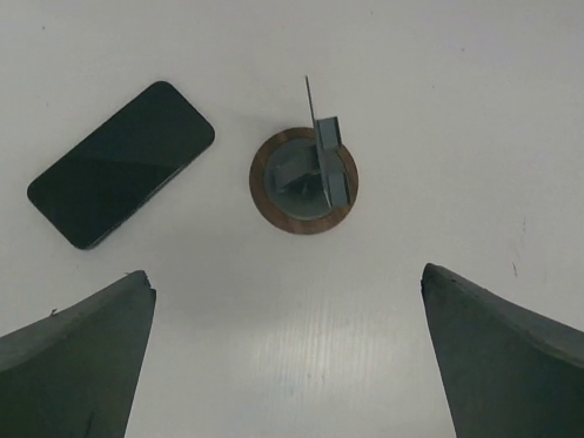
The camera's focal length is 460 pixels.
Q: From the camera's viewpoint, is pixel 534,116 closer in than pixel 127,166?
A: No
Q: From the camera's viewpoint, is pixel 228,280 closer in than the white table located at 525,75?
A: Yes
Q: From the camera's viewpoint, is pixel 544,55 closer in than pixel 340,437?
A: No
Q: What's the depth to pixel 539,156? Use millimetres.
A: 432 millimetres
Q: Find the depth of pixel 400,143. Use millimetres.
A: 414 millimetres
